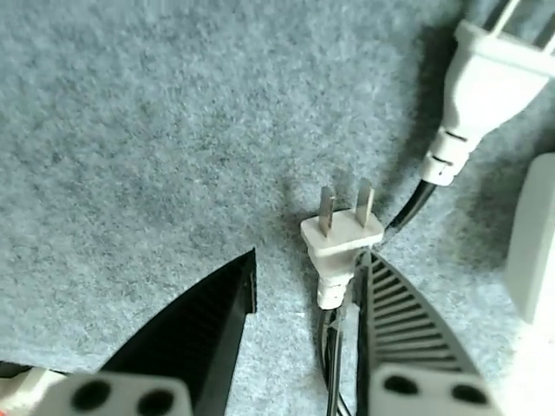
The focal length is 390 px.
How far into the scene is the white socket block near (531,235), counting from the camera? Answer in a sentence.
Answer: The white socket block near (531,235) sits 11 cm from the camera.
How far into the scene is the spot at (483,100), counting from the camera? Answer in a sentence.
Answer: The spot at (483,100) sits 9 cm from the camera.
How far into the scene is the small two-prong plug near (342,237), counting from the camera? Answer in a sentence.
Answer: The small two-prong plug near (342,237) sits 12 cm from the camera.
How far into the scene is the spot at (47,308), counting from the camera? Answer in a sentence.
Answer: The spot at (47,308) sits 17 cm from the camera.
